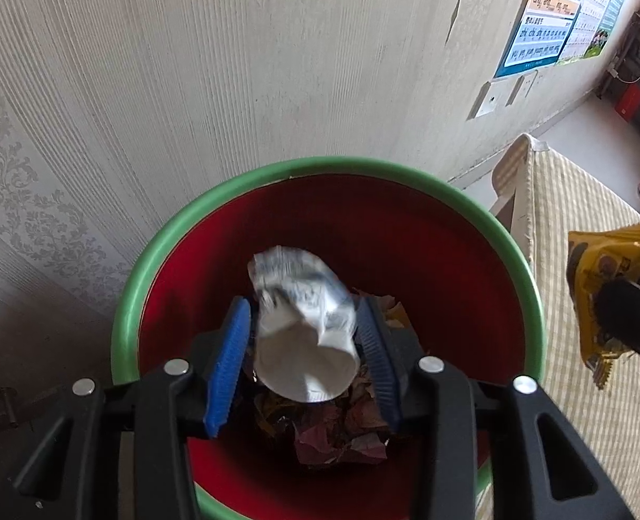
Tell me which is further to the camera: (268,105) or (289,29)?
(268,105)

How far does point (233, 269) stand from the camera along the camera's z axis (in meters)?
0.252

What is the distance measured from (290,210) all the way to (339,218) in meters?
0.040

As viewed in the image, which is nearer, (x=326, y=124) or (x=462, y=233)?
(x=462, y=233)

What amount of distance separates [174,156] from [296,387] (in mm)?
216

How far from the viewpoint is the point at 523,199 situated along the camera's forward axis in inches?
10.39

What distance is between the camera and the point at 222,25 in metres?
0.170

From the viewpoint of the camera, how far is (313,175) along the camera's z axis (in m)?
0.216

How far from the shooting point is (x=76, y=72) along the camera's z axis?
13.4 cm

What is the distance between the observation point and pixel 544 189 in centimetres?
25.8

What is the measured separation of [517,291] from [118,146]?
0.971ft

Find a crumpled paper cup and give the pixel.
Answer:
(303,330)

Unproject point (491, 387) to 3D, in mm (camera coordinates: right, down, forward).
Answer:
(48, 37, 77)

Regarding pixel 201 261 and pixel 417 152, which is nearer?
pixel 201 261

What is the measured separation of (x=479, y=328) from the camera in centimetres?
21.0

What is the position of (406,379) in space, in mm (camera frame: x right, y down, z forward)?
(22, 31, 78)

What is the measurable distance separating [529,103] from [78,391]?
982mm

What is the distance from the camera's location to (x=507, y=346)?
0.588 ft
